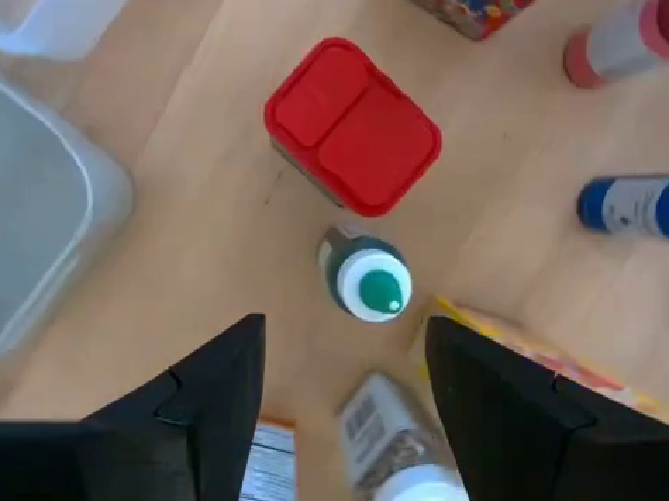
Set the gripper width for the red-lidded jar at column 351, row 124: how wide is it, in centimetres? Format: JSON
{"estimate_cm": 6.6}
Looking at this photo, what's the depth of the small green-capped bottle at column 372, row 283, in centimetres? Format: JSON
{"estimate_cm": 17.0}
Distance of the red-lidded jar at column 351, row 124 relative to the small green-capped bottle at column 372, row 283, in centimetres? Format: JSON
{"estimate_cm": 6.3}
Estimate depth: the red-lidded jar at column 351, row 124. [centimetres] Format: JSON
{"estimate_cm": 17.9}
